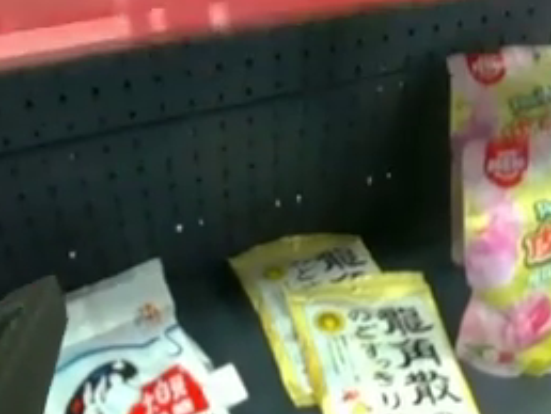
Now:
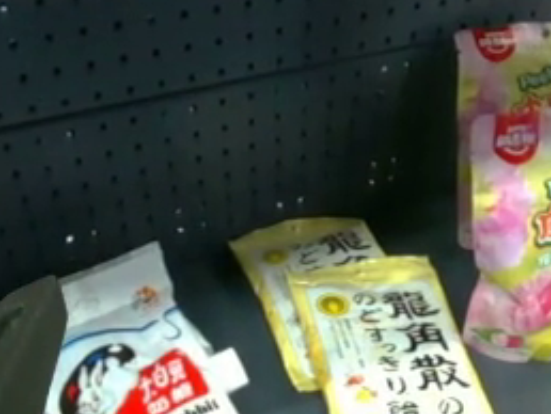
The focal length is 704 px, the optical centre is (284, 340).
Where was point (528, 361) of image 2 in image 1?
[519, 376]
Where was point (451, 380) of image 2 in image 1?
[444, 395]
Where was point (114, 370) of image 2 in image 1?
[117, 386]
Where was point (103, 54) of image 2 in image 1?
[107, 80]
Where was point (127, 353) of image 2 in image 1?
[129, 369]
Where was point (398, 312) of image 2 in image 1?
[393, 328]
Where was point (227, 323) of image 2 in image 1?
[227, 339]
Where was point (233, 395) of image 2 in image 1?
[233, 411]
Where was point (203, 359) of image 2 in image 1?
[204, 375]
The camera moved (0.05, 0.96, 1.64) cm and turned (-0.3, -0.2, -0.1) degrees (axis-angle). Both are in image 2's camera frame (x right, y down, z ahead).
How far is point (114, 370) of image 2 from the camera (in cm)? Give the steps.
In image 1: (117, 386)
Lens distortion: small
Without the rotation = (117, 386) rotated by (0.3, 0.2, 0.1) degrees = (120, 382)
Disparity in y = 382 - 370 = 12 px
Pixels from centre = 382 - 340 = 42 px
Depth = (focal length * move down - pixels from centre * move ahead) / disparity = (704 * 0.96 - 42 * 1.64) / 12 = (675.84 - 68.88) / 12 = 606.96 / 12 = 50.6 cm
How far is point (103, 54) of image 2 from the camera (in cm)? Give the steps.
In image 1: (107, 80)
Lens distortion: small
Without the rotation = (107, 80) rotated by (0.3, 0.2, 0.1) degrees = (110, 76)
Disparity in y = 76 - 54 = 22 px
Pixels from centre = 76 - 340 = -264 px
Depth = (focal length * move down - pixels from centre * move ahead) / disparity = (704 * 0.96 - (-264) * 1.64) / 22 = (675.84 - (-432.96)) / 22 = 1108.8 / 22 = 50.4 cm
